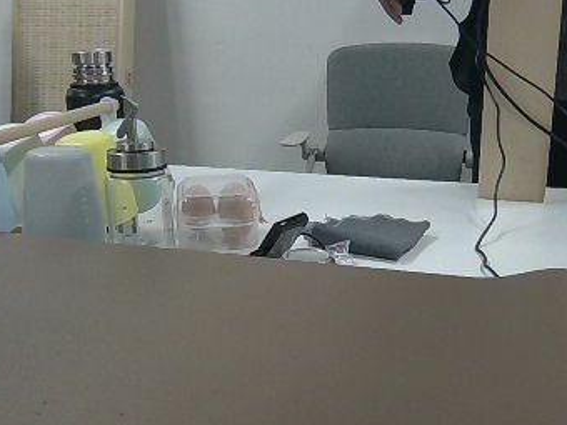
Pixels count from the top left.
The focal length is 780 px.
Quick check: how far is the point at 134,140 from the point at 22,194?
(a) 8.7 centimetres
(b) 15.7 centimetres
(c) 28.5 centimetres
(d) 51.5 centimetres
(b)
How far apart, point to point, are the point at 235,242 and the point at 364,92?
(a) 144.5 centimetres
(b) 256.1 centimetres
(a)
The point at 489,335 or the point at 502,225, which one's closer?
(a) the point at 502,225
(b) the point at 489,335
(b)
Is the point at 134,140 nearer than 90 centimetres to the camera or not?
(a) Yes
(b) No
(a)
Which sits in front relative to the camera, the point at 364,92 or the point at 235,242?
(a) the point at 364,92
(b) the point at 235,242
(b)
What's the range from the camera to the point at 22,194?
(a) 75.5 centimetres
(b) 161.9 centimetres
(a)
